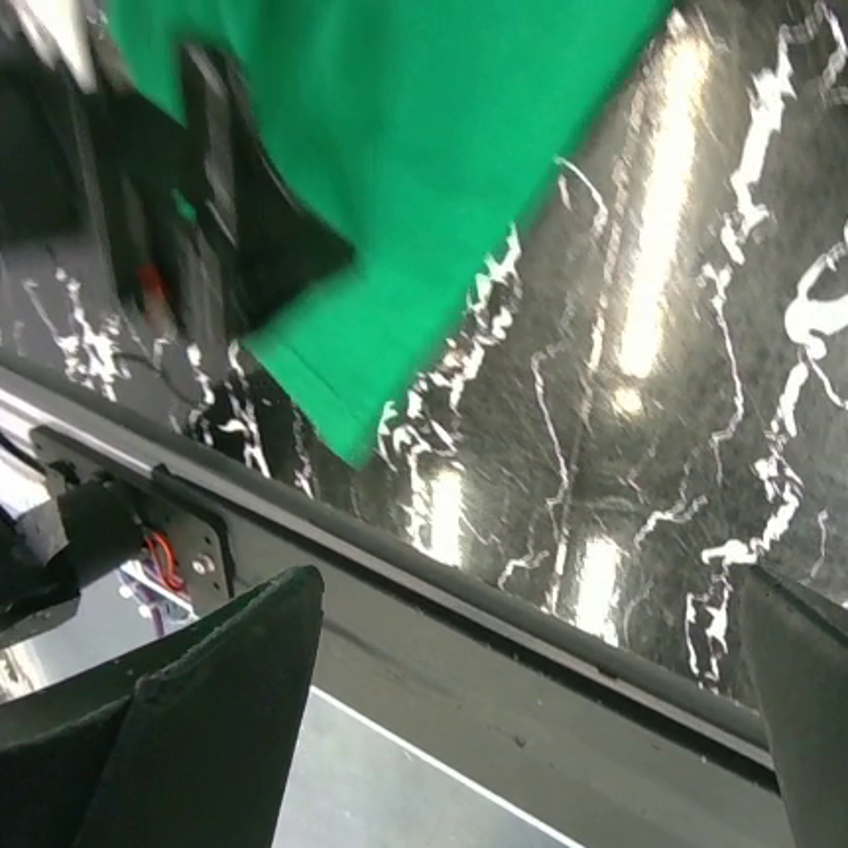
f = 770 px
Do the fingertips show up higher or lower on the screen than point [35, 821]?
higher
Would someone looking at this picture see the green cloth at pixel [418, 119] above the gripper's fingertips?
yes
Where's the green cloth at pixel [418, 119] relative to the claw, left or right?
left
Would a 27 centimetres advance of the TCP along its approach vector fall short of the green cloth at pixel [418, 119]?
no
